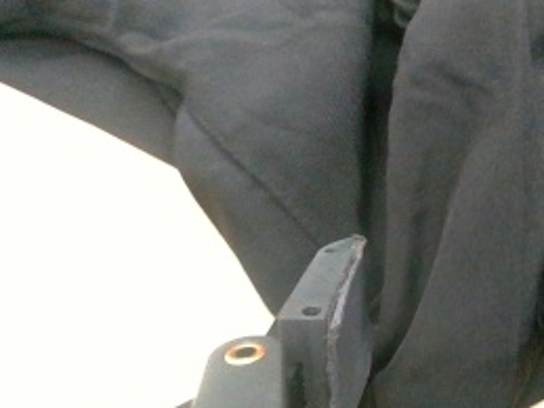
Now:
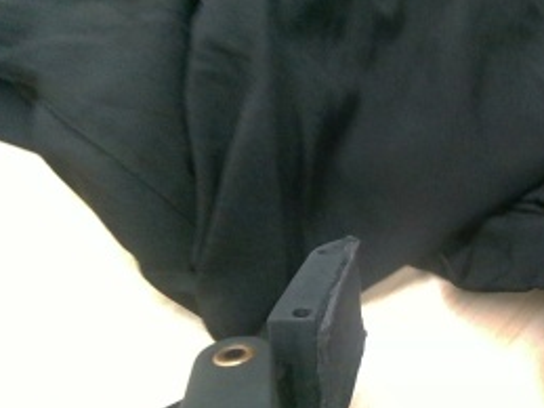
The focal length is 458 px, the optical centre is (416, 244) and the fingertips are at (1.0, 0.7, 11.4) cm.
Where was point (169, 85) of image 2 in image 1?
[349, 108]
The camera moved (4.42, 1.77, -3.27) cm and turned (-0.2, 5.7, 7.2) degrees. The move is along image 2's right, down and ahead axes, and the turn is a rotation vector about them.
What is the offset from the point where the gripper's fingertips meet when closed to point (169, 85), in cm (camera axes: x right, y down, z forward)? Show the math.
Match in image 1: (349, 108)
Lens distortion: small
With the camera's turn undone = (349, 108) rotated by (0.2, -5.7, -7.2) degrees = (284, 116)
Disparity in x = 284 - 169 = 115 px
Pixels from centre = 284 - 416 = -132 px
Depth = (focal length · move right - pixels from centre · move ahead) / disparity = (458 · 4.42 - (-132) · (-3.27)) / 115 = (2024.36 - 431.64) / 115 = 1592.72 / 115 = 13.8 cm
Right of the camera = (x - centre x) · depth / focal length = (169 - 416) · 13.8 / 458 = -7.4 cm
Down from the camera = (y - centre y) · depth / focal length = (85 - 244) · 13.8 / 458 = -4.8 cm
From the fingertips = (right, down, depth) - fingertips = (-7.4, -4.8, 13.8) - (1.0, 0.7, 11.4) = (-8.4, -5.5, 2.4) cm
Would closing now pinch that exact spot? no
